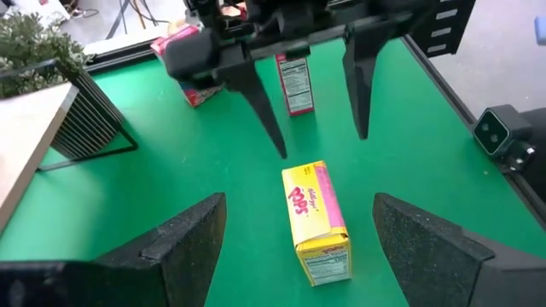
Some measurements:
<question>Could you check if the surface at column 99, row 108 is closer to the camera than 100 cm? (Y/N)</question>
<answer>Y</answer>
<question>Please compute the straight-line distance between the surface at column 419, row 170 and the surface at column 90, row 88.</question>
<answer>About 51.4 cm</answer>
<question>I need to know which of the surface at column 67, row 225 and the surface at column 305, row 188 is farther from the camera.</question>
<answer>The surface at column 67, row 225</answer>
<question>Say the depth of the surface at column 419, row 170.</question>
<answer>About 34.9 cm</answer>
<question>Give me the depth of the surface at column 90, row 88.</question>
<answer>About 45.1 cm</answer>
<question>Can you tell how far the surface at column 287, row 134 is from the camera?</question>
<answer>About 43.1 cm</answer>
